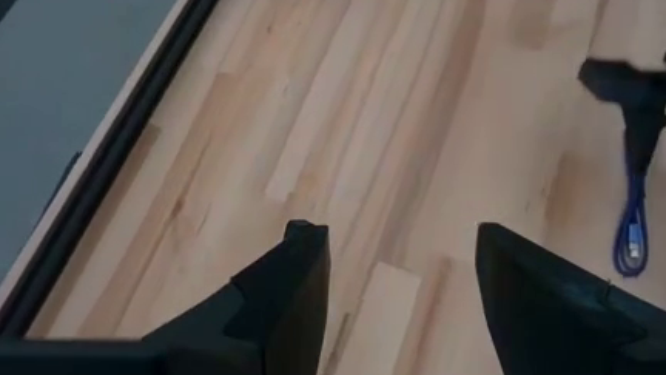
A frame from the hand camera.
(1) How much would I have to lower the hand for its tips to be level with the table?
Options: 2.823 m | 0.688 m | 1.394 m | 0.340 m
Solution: 0.340 m
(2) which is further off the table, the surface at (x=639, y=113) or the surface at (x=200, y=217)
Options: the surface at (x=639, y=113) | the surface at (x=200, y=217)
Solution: the surface at (x=639, y=113)
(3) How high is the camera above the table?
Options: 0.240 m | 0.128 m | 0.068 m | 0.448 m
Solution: 0.448 m
